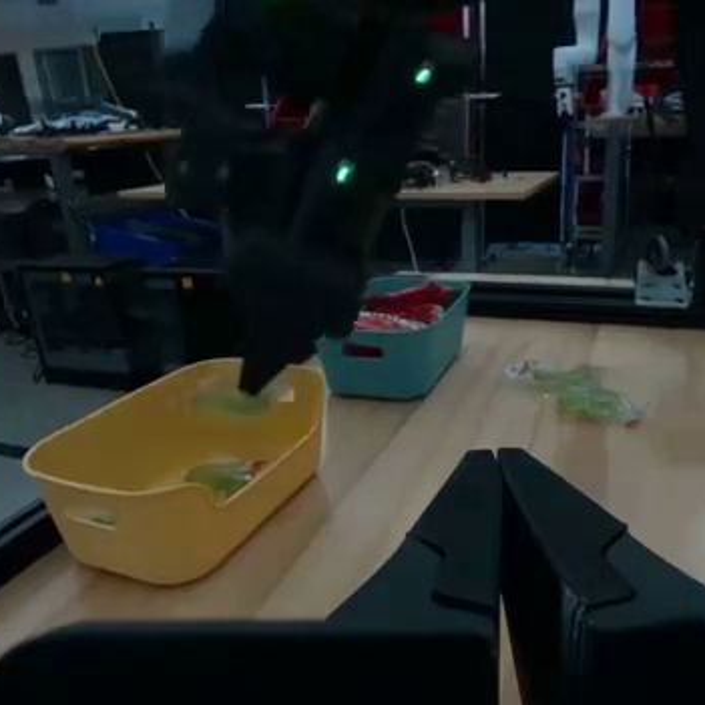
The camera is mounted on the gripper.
Query: If the robot turns its camera a little to the left, does the yellow bin near (147, 525) move toward the middle of the view? Format: JSON
Result: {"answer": "yes"}
Query: Would shoving the yellow bin near (147, 525) rightward bring it closer to the middle of the picture? Format: JSON
Result: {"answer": "yes"}
